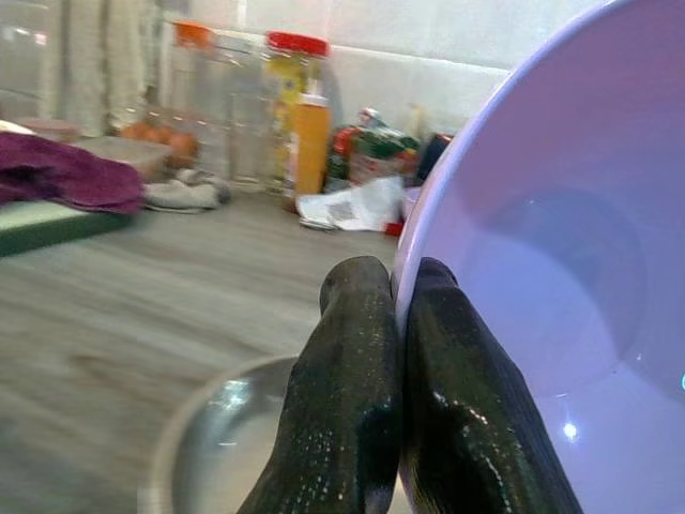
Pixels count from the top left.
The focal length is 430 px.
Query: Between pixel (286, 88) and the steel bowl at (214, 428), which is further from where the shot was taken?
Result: Pixel (286, 88), it's more distant.
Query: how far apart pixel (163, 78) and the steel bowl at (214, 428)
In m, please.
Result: The distance is about 0.887 metres.
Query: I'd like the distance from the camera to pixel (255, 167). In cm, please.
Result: 72.3 centimetres, roughly.
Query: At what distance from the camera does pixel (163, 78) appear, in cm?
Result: That's 90.8 centimetres.
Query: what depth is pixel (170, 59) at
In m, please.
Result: Roughly 0.880 metres from the viewpoint.
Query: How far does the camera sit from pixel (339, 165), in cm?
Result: 65.0 centimetres or so.
